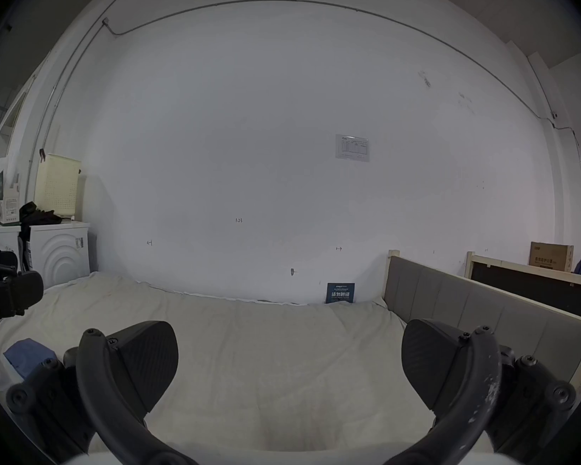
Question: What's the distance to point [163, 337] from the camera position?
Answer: The camera is 7.5 cm from point [163, 337].

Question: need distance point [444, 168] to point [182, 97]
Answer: About 201.8 cm, straight-line.

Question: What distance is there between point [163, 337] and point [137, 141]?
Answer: Looks like 167.1 cm.

